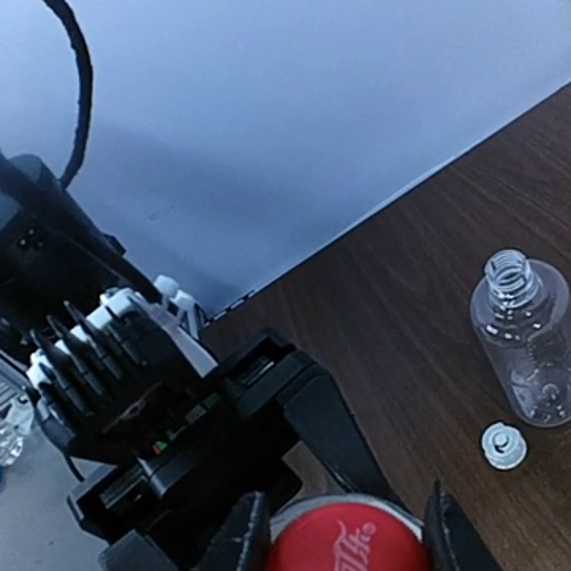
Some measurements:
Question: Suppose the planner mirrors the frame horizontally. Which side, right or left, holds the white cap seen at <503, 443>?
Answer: Left.

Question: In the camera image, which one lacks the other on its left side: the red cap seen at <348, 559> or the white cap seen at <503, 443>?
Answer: The red cap.

